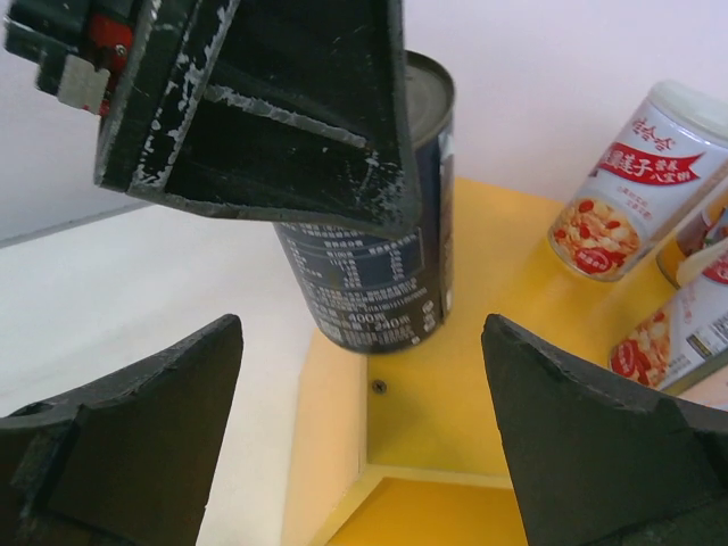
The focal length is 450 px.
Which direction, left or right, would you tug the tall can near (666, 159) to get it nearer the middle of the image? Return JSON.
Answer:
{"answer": "left"}
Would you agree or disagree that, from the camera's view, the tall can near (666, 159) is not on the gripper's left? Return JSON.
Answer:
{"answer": "agree"}
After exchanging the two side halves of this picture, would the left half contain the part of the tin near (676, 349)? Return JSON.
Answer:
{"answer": "yes"}
